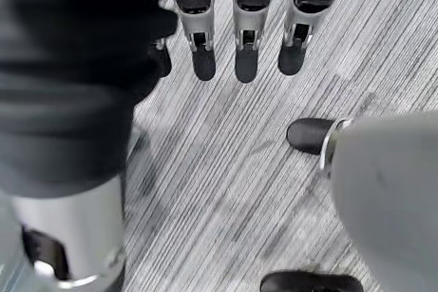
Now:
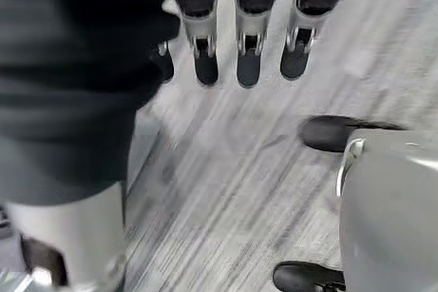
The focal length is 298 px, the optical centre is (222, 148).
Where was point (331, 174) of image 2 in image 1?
[319, 179]
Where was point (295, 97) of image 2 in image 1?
[284, 100]
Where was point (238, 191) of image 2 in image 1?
[224, 200]
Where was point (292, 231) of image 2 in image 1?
[282, 241]
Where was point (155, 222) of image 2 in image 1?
[134, 236]
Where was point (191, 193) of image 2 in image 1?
[173, 204]
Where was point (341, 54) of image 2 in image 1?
[330, 55]
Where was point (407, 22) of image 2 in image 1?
[396, 22]
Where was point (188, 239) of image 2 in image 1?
[171, 253]
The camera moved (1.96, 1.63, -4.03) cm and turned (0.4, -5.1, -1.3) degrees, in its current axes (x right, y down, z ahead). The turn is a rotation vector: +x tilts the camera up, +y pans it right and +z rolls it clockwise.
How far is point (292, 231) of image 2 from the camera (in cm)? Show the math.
Match in image 1: (282, 241)
Lens distortion: small
With the camera's turn undone = (282, 241) rotated by (-0.4, 5.1, 1.3) degrees = (308, 247)
Disparity in x = 308 − 292 = 16 px
Pixels from centre = 308 − 222 = 86 px
Depth = (focal length × move right − pixels from centre × move ahead) ÷ disparity = (298 × 1.96 − 86 × (-4.03)) ÷ 16 = (584.08 − (-346.58)) ÷ 16 = 930.66 ÷ 16 = 58.2 cm
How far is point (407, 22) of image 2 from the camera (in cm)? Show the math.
Match in image 1: (396, 22)
Lens distortion: small
With the camera's turn undone = (396, 22) rotated by (-0.4, 5.1, 1.3) degrees = (436, 22)
Disparity in x = 436 − 407 = 29 px
Pixels from centre = 436 − 222 = 214 px
Depth = (focal length × move right − pixels from centre × move ahead) ÷ disparity = (298 × 1.96 − 214 × (-4.03)) ÷ 29 = (584.08 − (-862.42)) ÷ 29 = 1446.5 ÷ 29 = 49.9 cm
